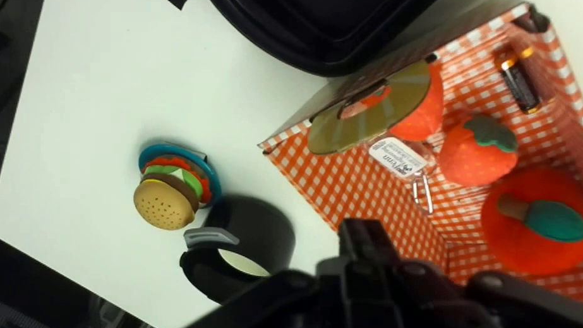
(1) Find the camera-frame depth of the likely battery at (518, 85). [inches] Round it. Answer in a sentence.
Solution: Seen from the camera, the likely battery at (518, 85) lies at a depth of 13 inches.
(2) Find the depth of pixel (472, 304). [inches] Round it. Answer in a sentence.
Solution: Seen from the camera, pixel (472, 304) lies at a depth of 4 inches.
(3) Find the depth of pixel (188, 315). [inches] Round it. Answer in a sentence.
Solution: Seen from the camera, pixel (188, 315) lies at a depth of 30 inches.
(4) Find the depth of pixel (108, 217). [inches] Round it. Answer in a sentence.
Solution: Seen from the camera, pixel (108, 217) lies at a depth of 24 inches.
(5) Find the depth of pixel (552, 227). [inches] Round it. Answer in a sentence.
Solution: Seen from the camera, pixel (552, 227) lies at a depth of 14 inches.
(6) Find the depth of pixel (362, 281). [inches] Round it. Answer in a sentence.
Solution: Seen from the camera, pixel (362, 281) lies at a depth of 5 inches.
